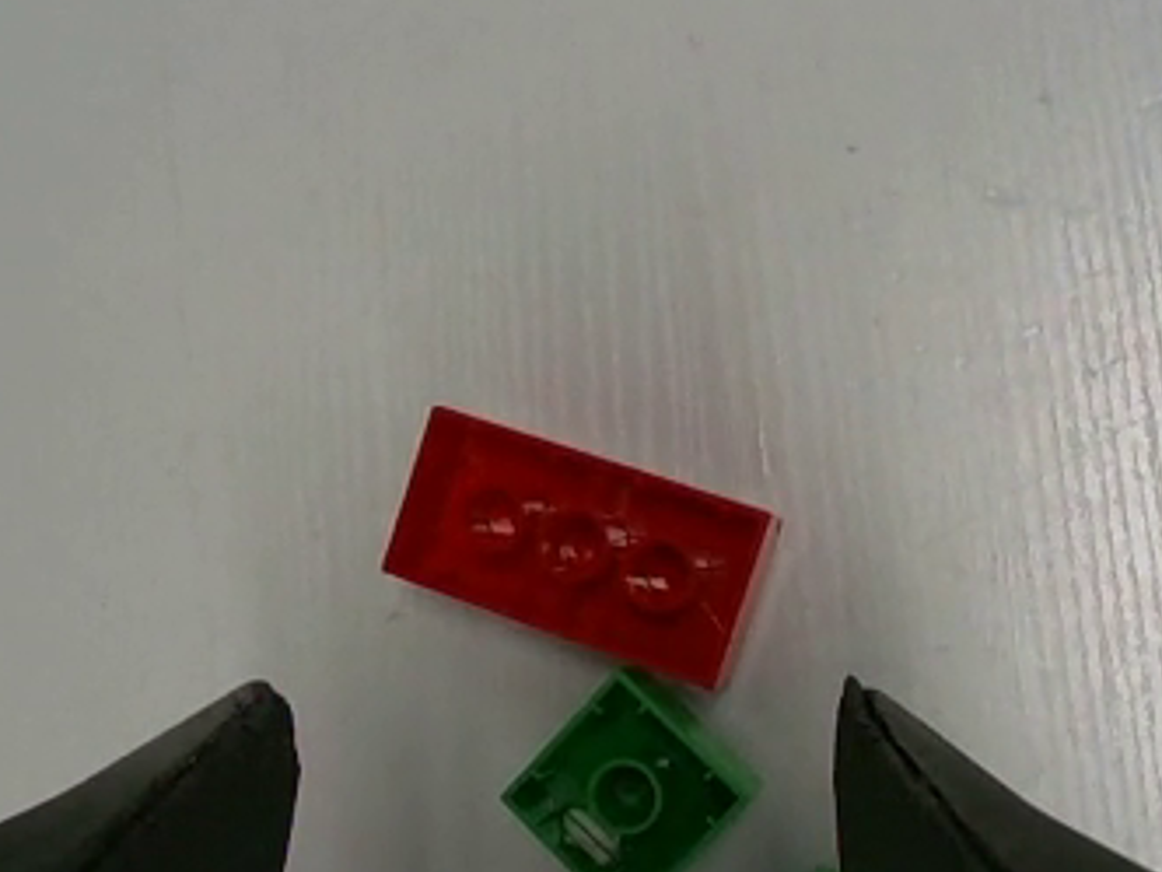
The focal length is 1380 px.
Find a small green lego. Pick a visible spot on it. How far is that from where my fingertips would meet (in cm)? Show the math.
Where the fingertips would meet: at (562, 719), depth ≈ 14.9 cm
Small green lego: at (631, 789), depth ≈ 23.9 cm
Ahead = object depth - fingertip depth = 23.9 - 14.9 = 9.0 cm
Right of the fingertips ≈ 0.8 cm
Down from the fingertips ≈ 2.2 cm
Distance = sqrt(ahead^2 + right^2 + down^2) = sqrt(9.0^2 + 0.8^2 + 2.2^2) = 9.3 cm
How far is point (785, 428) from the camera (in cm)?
25.3
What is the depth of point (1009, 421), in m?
0.243
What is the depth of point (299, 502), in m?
0.275
